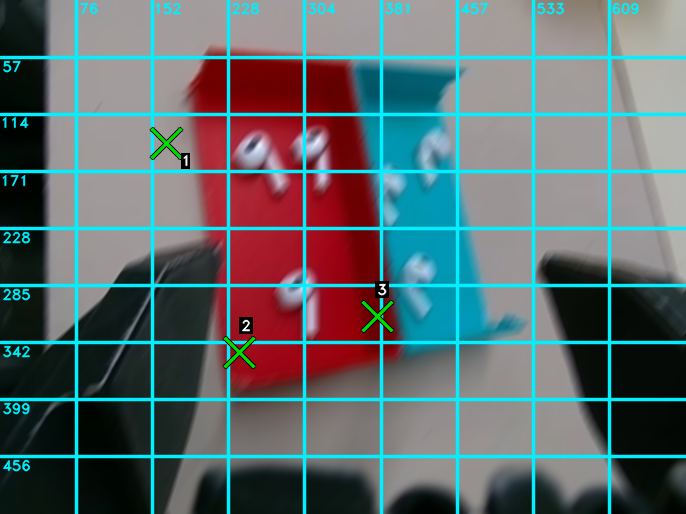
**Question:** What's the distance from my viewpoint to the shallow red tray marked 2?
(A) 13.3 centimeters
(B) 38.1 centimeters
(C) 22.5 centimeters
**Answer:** (C)

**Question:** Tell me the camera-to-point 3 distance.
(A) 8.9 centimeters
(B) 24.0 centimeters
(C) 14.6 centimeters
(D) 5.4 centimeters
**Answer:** (B)

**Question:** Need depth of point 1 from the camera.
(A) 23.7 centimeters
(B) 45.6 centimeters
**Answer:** (A)

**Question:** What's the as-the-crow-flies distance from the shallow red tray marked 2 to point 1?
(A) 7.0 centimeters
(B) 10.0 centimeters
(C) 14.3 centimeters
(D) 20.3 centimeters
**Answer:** (B)

